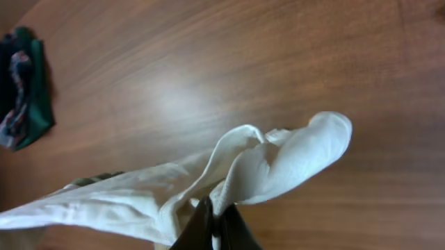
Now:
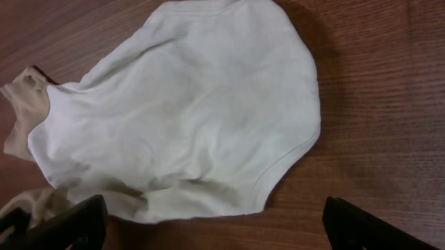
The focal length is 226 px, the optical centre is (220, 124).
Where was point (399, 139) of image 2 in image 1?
[401, 92]
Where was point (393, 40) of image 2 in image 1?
[391, 25]
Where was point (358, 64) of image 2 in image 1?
[367, 43]
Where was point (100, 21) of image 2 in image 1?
[181, 31]
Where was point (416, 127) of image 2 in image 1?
[412, 82]
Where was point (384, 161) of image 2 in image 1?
[391, 109]
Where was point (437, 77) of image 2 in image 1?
[424, 46]
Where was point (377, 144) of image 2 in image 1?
[385, 97]
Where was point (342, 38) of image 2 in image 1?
[354, 27]
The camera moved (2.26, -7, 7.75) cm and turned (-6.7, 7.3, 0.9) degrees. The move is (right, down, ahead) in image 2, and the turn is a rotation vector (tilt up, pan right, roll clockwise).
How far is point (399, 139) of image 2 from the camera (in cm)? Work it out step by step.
Same point in image 1: (401, 92)
Lens distortion: small
Corrected for the turn = (401, 92) rotated by (6.7, -7.3, -0.9) degrees = (361, 66)
Parallax in y = 66 - 139 = -73 px
Pixels from centre = 66 - 124 = -58 px
Depth = (focal length * move down - pixels from centre * move ahead) / parallax = (226 * (-7) - (-58) * 7.75) / (-73) = (-1582 - (-449.5)) / (-73) = -1132.5 / (-73) = 15.5 cm
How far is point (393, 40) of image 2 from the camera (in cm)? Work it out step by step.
Same point in image 1: (391, 25)
Lens distortion: small
Corrected for the turn = (391, 25) rotated by (6.7, -7.3, -0.9) degrees = (356, -1)
Parallax in y = -1 - 40 = -41 px
Pixels from centre = -1 - 124 = -125 px
Depth = (focal length * move down - pixels from centre * move ahead) / parallax = (226 * (-7) - (-125) * 7.75) / (-41) = (-1582 - (-968.75)) / (-41) = -613.25 / (-41) = 15.0 cm
